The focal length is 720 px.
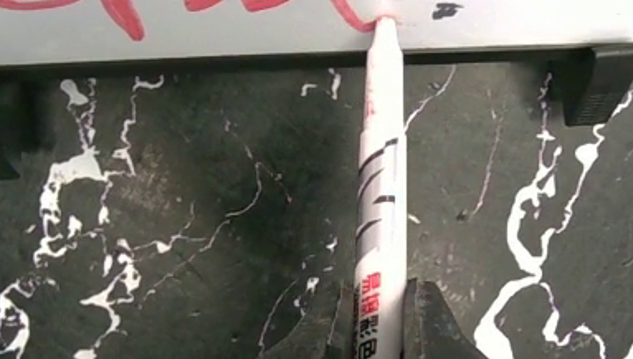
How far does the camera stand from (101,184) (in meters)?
0.209

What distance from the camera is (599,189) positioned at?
216 mm

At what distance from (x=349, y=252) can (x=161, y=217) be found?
0.055 m

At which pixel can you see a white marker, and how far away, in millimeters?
(380, 164), 146 millimeters

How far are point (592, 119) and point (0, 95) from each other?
0.151m

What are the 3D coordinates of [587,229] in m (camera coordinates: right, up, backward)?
(0.086, -0.016, -0.218)

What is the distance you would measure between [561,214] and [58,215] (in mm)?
147

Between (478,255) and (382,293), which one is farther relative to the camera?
(478,255)

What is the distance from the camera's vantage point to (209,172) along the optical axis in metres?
0.210

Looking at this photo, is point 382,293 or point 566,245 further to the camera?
point 566,245

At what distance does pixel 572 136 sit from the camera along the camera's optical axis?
0.695 ft

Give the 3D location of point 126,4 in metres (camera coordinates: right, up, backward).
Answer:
(-0.039, 0.036, -0.158)

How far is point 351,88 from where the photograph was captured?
0.678 feet

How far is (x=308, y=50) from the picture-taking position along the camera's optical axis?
174 mm

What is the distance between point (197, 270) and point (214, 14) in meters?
0.083

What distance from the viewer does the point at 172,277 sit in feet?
0.706

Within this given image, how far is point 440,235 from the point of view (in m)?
0.216

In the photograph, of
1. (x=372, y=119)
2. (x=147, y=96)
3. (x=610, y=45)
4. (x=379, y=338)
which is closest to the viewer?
(x=379, y=338)
